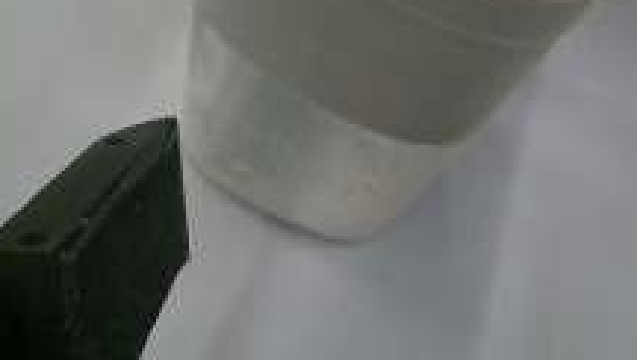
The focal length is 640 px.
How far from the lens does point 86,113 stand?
190 mm

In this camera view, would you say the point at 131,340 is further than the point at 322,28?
No

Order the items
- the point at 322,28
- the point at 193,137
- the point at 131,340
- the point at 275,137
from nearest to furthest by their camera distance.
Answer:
the point at 131,340 → the point at 322,28 → the point at 275,137 → the point at 193,137

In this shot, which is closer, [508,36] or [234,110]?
[508,36]

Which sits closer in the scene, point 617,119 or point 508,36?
point 508,36

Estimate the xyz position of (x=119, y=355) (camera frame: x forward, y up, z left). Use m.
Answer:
(0.083, -0.022, 0.025)

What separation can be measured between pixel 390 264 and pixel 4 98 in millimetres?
121

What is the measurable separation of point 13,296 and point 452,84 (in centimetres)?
7.7

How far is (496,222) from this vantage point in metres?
0.21

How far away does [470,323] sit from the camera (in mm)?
191

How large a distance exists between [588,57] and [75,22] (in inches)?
7.43

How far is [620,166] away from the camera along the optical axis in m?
0.23

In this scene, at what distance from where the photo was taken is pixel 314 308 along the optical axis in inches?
7.14

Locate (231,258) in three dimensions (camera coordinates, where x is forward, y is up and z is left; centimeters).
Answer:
(18.2, -2.2, 2.4)

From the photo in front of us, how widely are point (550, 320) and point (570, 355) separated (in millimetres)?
12

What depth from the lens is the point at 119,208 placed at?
8.1 cm

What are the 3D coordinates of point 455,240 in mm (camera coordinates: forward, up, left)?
(201, -19, -43)

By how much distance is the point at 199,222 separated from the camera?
0.18 m

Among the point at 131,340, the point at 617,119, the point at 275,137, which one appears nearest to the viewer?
the point at 131,340

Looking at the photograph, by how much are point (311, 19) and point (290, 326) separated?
3.79 inches

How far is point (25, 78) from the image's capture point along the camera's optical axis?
19.0 centimetres

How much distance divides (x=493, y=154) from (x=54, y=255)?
17.3cm

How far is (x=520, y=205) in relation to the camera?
212mm
